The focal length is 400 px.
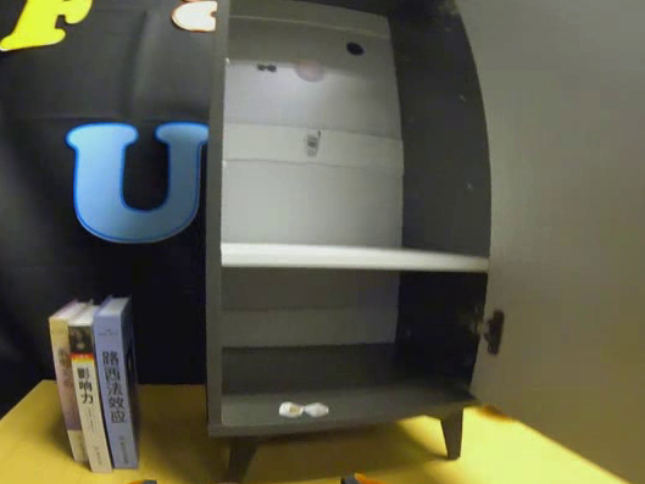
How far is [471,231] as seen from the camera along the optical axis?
20.68 inches

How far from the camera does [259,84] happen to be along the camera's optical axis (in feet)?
2.15

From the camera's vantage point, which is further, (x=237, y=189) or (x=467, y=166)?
(x=237, y=189)

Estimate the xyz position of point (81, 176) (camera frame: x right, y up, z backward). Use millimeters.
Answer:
(-485, 175, -688)

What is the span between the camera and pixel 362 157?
704 millimetres

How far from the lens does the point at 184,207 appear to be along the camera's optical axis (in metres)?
0.76

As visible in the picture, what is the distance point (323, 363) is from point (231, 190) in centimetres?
35.4

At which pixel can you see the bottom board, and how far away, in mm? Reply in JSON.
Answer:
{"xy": [304, 410], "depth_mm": 426}

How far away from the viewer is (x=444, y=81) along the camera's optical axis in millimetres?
576

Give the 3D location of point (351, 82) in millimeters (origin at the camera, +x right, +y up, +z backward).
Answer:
(70, 356, -710)

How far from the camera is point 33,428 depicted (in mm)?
448

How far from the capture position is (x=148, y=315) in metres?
0.74

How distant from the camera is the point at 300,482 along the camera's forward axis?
424 mm

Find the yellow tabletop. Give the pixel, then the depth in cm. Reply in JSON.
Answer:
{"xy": [322, 466], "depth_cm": 46.7}

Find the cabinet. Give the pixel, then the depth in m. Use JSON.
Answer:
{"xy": [340, 198], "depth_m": 0.692}

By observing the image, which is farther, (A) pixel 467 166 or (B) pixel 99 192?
(B) pixel 99 192

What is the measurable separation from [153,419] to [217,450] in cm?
15.7

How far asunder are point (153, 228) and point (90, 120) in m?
0.32

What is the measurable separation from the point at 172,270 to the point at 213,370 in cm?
43.2

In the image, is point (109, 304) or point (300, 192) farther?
point (300, 192)
